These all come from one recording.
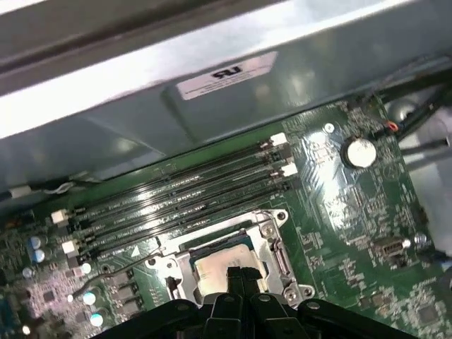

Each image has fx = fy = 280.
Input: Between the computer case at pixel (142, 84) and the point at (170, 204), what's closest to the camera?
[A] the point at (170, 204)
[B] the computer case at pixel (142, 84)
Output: [B] the computer case at pixel (142, 84)
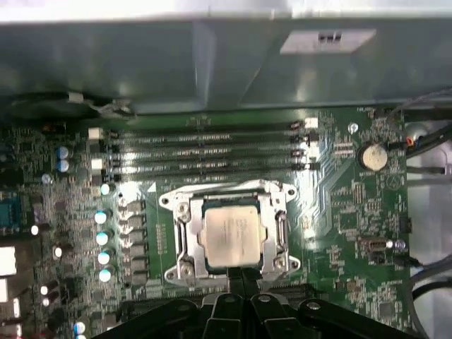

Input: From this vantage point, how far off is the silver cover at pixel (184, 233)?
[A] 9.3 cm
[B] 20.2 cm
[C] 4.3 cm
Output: [B] 20.2 cm
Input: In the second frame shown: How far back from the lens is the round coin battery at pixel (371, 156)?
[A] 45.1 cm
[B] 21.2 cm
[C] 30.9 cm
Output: [B] 21.2 cm
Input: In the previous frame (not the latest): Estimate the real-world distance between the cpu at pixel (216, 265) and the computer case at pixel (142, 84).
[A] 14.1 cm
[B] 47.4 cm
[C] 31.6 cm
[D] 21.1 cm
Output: [A] 14.1 cm
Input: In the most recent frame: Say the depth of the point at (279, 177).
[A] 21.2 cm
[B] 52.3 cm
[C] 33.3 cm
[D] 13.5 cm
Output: [A] 21.2 cm
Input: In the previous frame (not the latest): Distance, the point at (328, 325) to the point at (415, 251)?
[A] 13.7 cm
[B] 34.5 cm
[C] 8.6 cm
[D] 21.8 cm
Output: [A] 13.7 cm
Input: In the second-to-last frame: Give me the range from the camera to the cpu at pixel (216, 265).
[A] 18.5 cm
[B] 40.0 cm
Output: [A] 18.5 cm
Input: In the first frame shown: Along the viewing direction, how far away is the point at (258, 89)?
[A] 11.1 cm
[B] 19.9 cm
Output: [A] 11.1 cm
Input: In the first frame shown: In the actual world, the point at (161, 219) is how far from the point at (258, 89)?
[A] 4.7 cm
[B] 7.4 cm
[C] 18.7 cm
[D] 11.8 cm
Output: [D] 11.8 cm
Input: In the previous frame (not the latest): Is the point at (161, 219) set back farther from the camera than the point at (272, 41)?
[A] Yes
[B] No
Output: [A] Yes
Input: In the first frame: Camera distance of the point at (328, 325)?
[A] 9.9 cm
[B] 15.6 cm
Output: [A] 9.9 cm
